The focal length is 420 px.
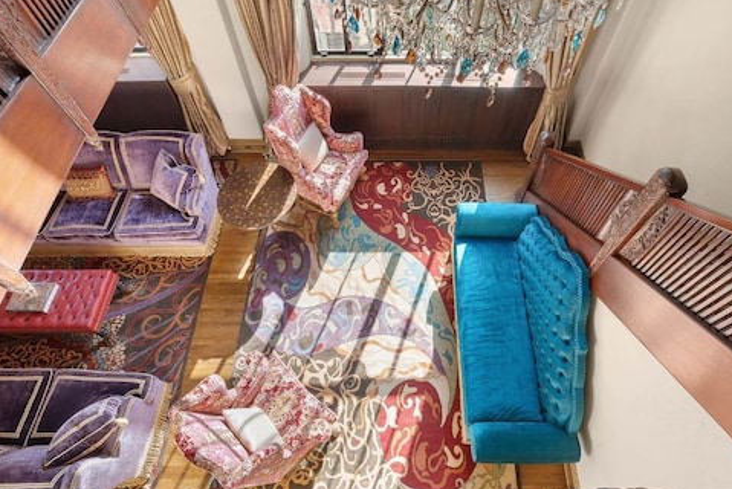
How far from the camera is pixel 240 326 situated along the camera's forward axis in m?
3.35

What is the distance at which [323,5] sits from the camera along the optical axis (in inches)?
146

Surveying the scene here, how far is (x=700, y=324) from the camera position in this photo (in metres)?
1.44

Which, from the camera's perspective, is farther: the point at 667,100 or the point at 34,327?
the point at 34,327

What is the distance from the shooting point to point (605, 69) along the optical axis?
10.7 feet

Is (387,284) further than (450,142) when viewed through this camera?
No

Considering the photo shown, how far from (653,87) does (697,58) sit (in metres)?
0.43

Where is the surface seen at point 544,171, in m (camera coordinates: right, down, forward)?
(1.36, -0.55, 3.05)

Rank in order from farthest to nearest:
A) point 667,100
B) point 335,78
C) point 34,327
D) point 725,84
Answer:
point 335,78
point 34,327
point 667,100
point 725,84

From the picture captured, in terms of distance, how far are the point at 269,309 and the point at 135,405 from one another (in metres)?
1.09

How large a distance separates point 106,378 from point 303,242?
1.68 metres

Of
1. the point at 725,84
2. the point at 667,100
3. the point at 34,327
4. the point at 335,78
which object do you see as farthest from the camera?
the point at 335,78

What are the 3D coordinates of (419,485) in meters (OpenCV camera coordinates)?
(0.35, 1.51, 2.64)

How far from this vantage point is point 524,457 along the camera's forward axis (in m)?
2.23

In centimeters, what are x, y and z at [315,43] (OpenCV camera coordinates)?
(-45, -188, 394)

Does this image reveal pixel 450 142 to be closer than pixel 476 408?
No

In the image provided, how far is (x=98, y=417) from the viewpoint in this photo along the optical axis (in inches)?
92.2

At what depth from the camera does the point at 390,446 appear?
2787mm

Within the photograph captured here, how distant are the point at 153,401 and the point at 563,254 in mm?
2712

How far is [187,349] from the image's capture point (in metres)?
3.26

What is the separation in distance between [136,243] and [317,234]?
1423mm

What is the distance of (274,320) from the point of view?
335 cm

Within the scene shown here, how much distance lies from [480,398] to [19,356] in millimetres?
3246
